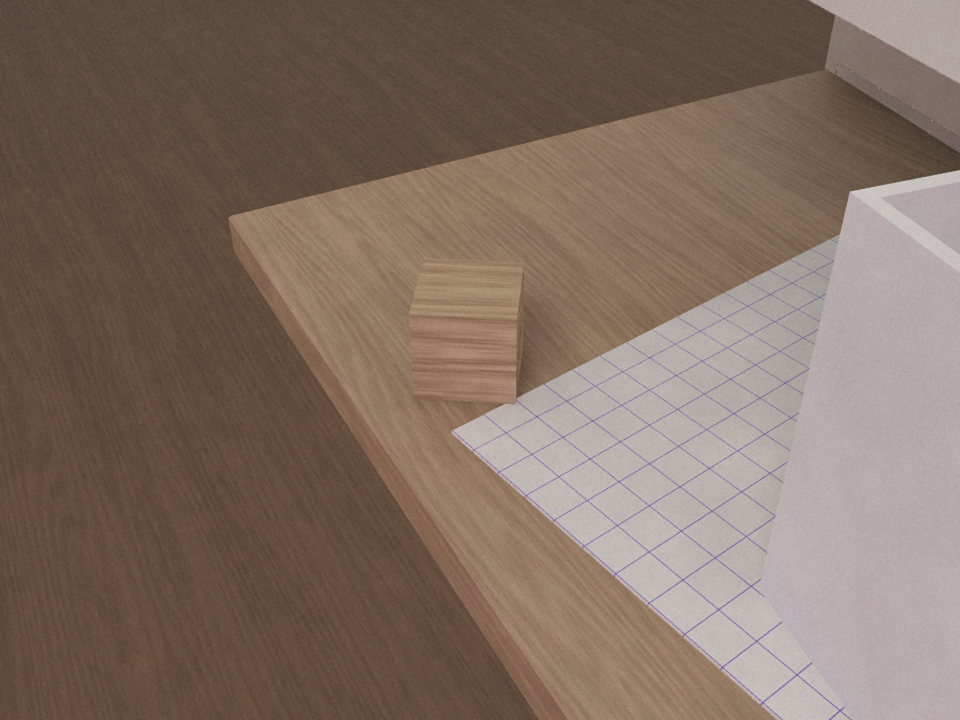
distant one of the spot at pixel (162, 641), the cube at (467, 330) = spot at pixel (162, 641)
distant one of the spot at pixel (865, 292), the spot at pixel (598, 353) = spot at pixel (598, 353)
distant one of the spot at pixel (437, 280), the spot at pixel (871, 308) = spot at pixel (437, 280)
distant one of the spot at pixel (881, 49), the spot at pixel (954, 235) = spot at pixel (881, 49)
the cube at (467, 330) → the spot at pixel (162, 641) length (centimeters) = 89
